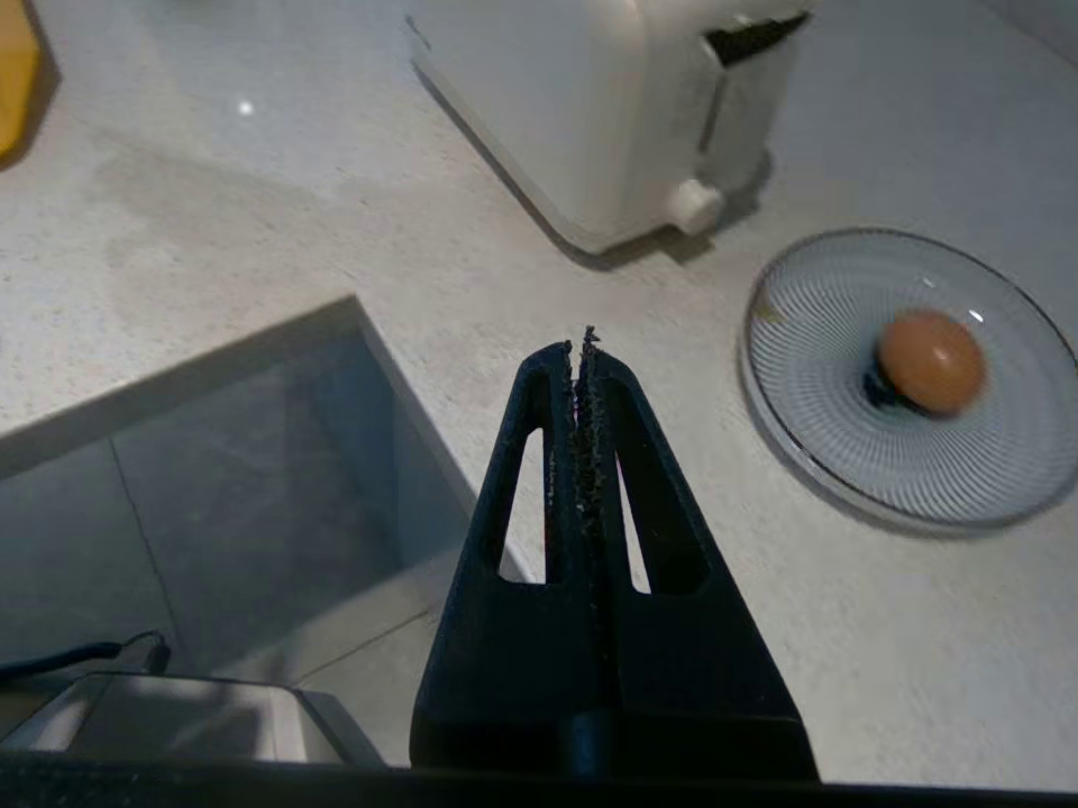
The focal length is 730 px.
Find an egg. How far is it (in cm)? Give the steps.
Pixel: (930, 361)
Endpoints: (904, 396), (961, 323)
Span in pixels = sqrt((961 - 904)**2 + (396 - 323)**2) = 93 px
Real span ~ 4.7 cm
Distance from the camera = focal length * real span / span in pixels = 730 * 4.7 / 93 = 36.9 cm
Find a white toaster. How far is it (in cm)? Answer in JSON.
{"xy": [612, 102], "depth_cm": 31.0}
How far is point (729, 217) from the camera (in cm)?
45.2
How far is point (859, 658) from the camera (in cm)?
32.5
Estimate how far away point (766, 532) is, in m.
0.350
